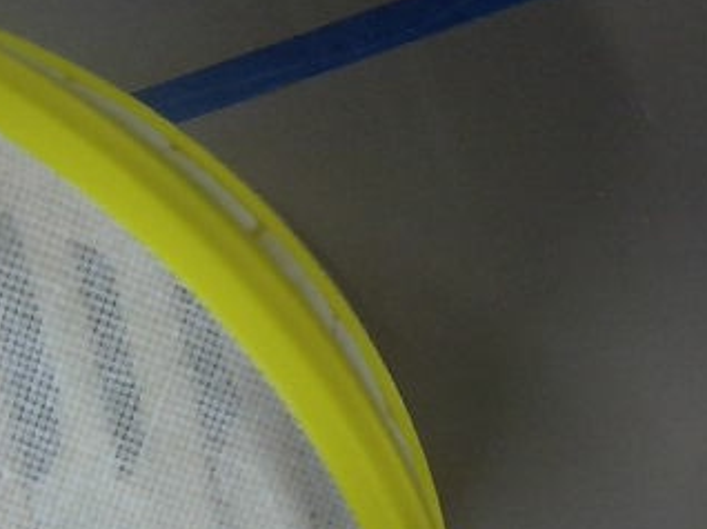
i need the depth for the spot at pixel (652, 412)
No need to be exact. About 24 cm
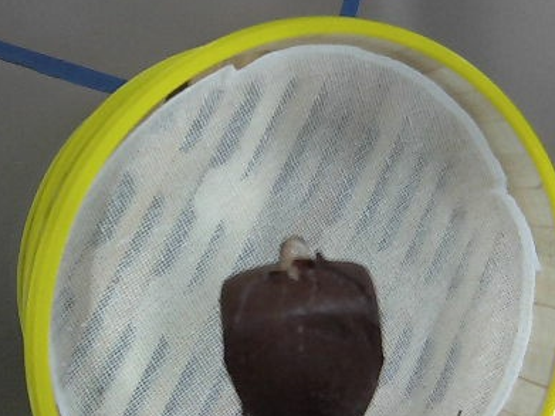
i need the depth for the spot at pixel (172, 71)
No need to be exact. About 23 cm
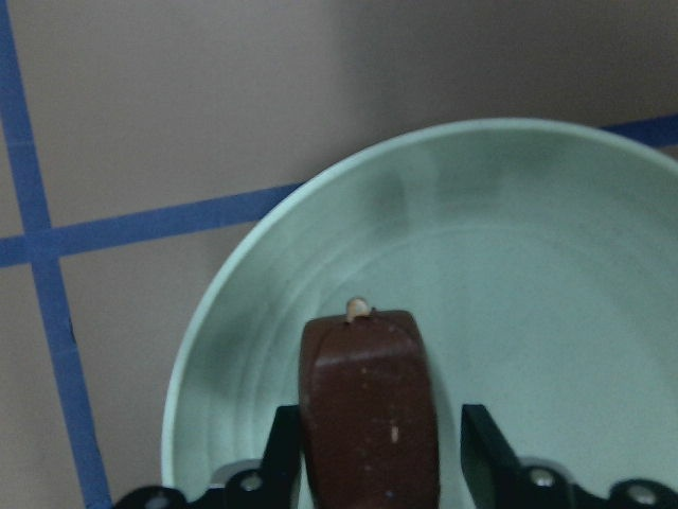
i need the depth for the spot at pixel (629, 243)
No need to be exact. About 16 cm
